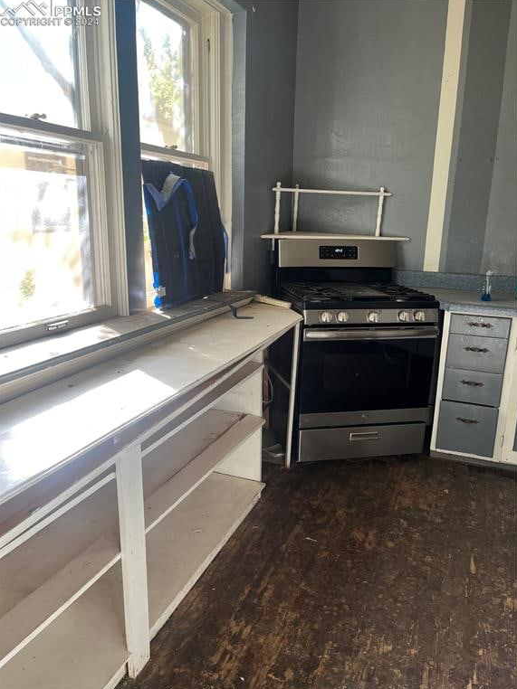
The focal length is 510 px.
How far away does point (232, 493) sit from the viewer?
2.33 meters

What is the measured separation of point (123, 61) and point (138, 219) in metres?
0.55

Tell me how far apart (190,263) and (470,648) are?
5.84 feet

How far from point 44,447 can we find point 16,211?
0.88 metres

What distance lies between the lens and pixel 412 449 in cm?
285

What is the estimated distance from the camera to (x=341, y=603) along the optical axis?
179 cm

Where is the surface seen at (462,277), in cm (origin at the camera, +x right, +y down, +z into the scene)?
(128, -42, 320)

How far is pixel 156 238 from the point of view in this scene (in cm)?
207

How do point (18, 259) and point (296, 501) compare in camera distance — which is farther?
point (296, 501)

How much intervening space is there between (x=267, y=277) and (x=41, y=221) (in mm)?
1670

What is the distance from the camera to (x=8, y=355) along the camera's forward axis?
4.81 feet

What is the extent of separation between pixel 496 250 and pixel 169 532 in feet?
8.19

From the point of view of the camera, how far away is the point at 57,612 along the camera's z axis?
115 cm

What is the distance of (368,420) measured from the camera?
2735mm

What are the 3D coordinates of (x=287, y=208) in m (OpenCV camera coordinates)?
(0.19, -0.90, 3.38)

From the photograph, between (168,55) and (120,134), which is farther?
(168,55)

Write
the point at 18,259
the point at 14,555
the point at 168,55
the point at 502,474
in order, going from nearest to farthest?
the point at 14,555, the point at 18,259, the point at 168,55, the point at 502,474

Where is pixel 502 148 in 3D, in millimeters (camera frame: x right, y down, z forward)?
(1436, -1156, 3007)

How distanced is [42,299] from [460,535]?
193cm

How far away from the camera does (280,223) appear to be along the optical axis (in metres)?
3.29

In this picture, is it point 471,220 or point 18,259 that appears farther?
point 471,220

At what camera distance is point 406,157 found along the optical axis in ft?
10.5

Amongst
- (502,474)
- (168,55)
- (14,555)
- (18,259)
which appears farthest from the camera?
(502,474)
